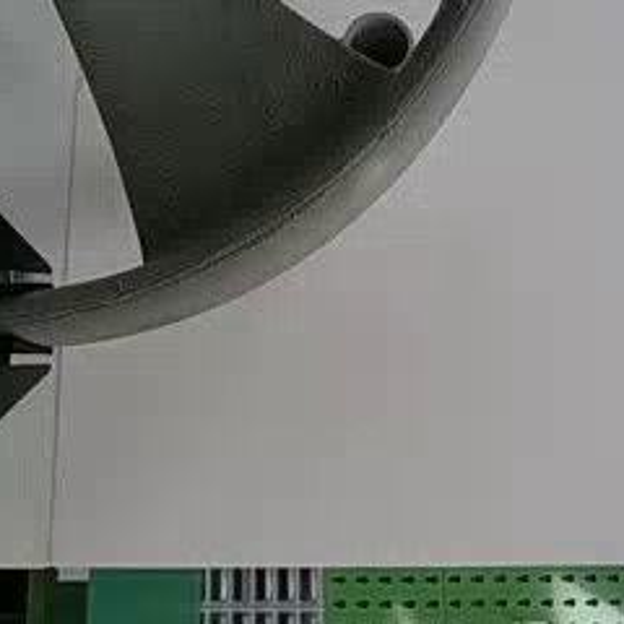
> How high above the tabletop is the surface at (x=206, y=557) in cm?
about 0.0 cm
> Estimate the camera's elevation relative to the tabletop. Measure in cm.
about 38.4 cm
